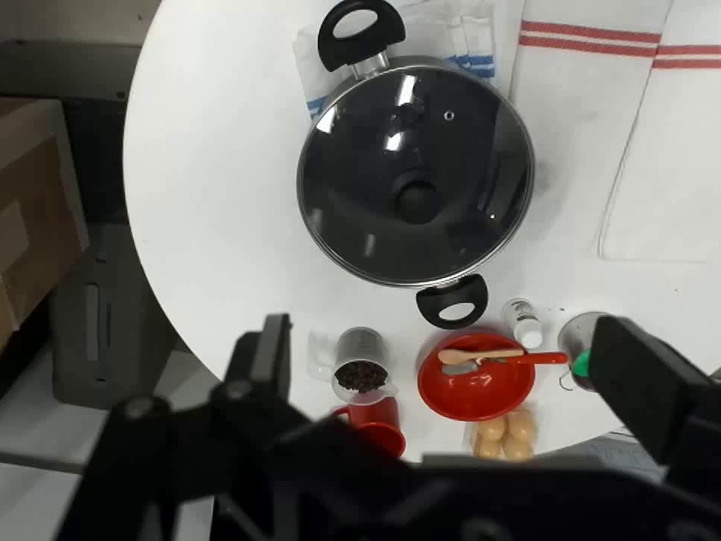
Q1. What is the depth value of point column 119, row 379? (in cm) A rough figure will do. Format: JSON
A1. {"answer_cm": 138}

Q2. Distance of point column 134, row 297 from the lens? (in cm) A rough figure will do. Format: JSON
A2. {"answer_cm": 125}

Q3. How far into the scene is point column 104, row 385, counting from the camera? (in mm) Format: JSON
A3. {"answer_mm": 1387}

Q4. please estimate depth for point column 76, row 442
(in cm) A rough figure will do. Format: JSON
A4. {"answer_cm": 133}

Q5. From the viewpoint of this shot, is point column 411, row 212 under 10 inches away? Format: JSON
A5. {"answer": false}

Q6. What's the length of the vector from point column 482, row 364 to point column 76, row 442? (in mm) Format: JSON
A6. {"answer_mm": 1047}

